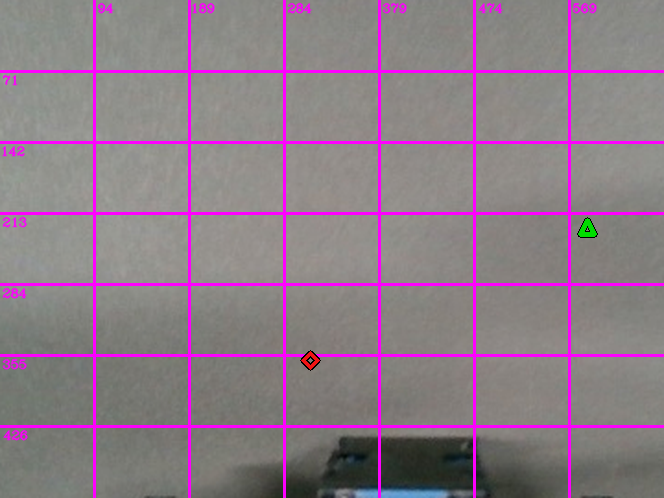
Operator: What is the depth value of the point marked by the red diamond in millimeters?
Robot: 165
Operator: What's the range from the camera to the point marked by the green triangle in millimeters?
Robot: 154
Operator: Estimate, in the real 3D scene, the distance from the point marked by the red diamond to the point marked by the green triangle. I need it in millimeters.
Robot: 70
